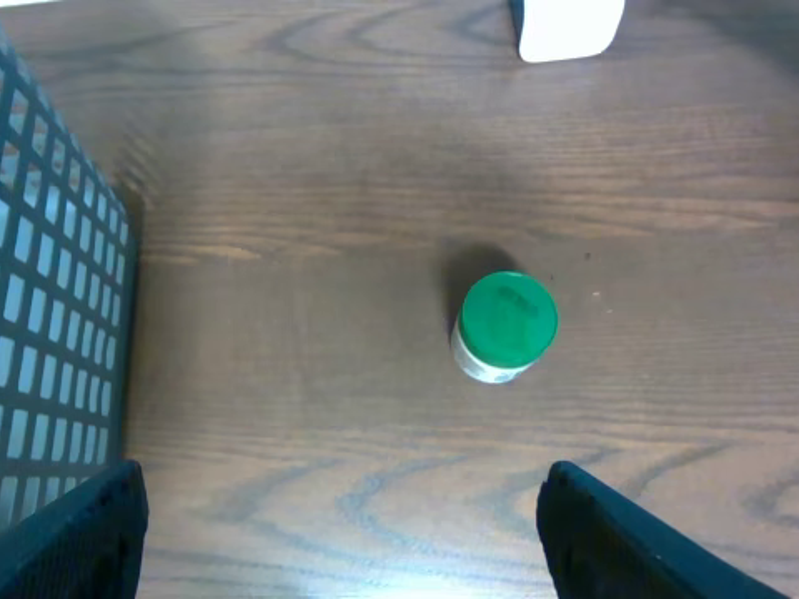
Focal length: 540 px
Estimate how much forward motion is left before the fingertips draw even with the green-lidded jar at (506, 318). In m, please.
0.259 meters.
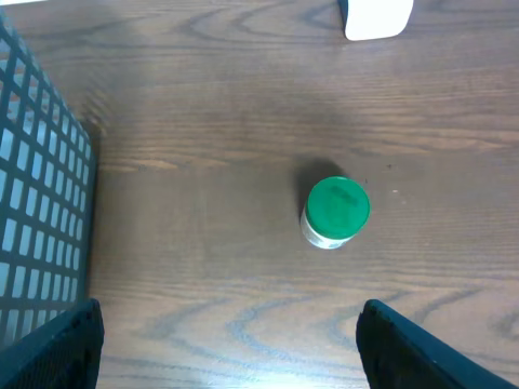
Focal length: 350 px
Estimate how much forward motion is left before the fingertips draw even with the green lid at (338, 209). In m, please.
0.257 meters.
